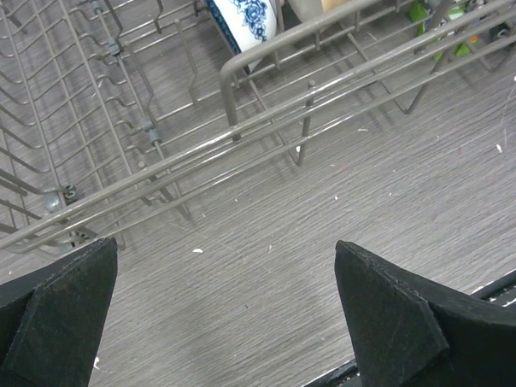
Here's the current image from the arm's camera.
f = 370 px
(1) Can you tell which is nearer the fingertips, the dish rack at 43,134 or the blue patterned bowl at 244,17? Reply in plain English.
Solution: When the dish rack and the blue patterned bowl at 244,17 are compared by distance to the fingertips, the closer is the blue patterned bowl.
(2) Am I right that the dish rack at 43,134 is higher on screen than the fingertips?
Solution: Yes.
